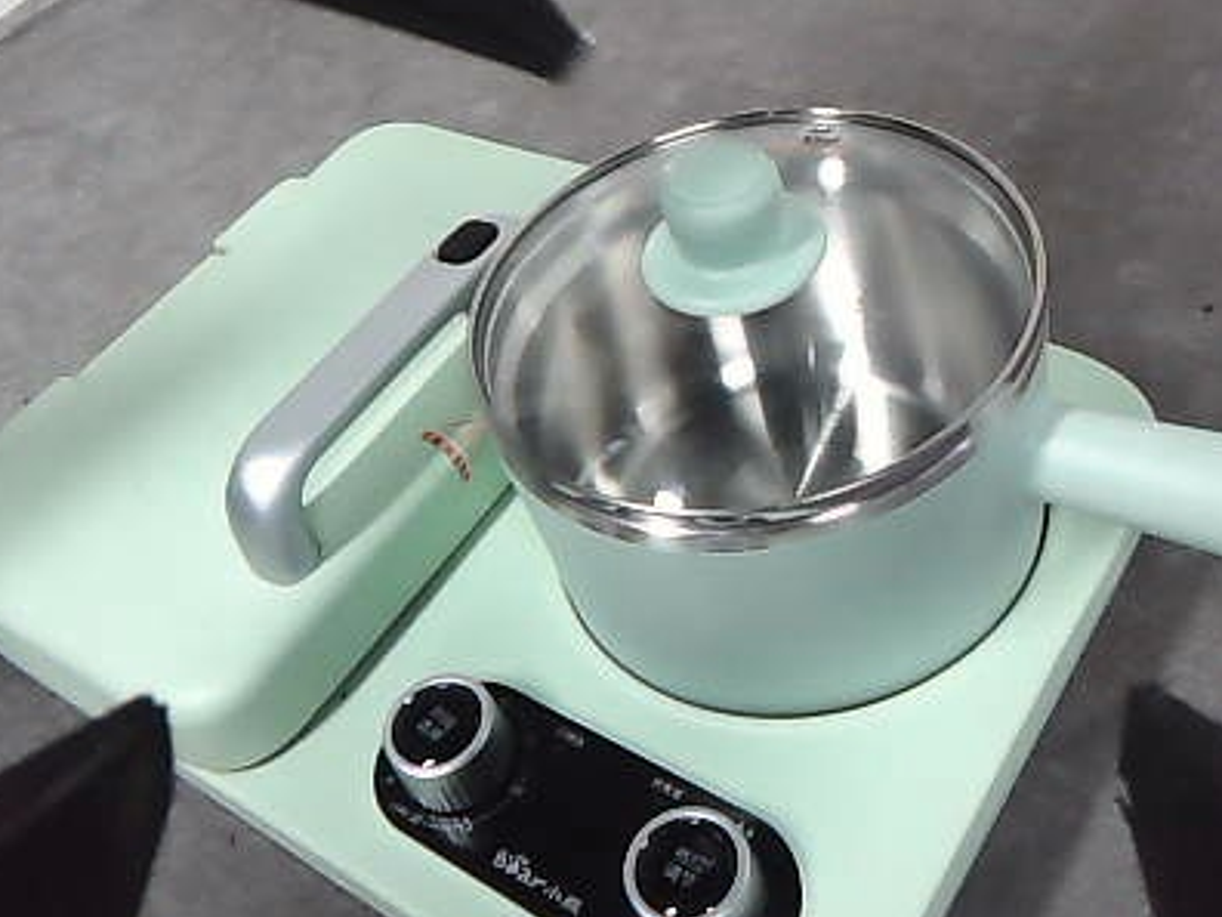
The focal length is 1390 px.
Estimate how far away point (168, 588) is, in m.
0.433
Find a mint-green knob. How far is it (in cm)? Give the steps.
Position in the image: (732, 245)
Opposite edges: (718, 314), (758, 149)
Size in pixels = √((758 − 718)² + (314 − 149)²) = 170 px
Actual size ≈ 4.3 cm
Depth = focal length × actual size / size in pixels = 1390 × 4.3 / 170 = 35.2 cm
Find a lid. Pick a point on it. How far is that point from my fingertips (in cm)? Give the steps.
Where the fingertips would meet: pixel (656, 737), depth ≈ 12.3 cm
Lid: pixel (748, 338), depth ≈ 35.7 cm
Forward = object depth − fingertip depth = 35.7 − 12.3 = 23.4 cm
Right of the fingertips ≈ 2.6 cm
Down from the fingertips ≈ -4.6 cm
Distance = √(forward² + right² + down²) = √(23.4² + 2.6² + (-4.6)²) = 24.0 cm
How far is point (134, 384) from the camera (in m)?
0.505
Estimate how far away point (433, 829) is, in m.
0.391
